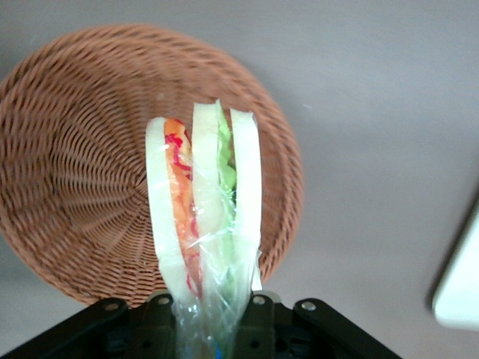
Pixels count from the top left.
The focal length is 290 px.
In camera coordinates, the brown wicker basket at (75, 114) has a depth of 0.283 m.
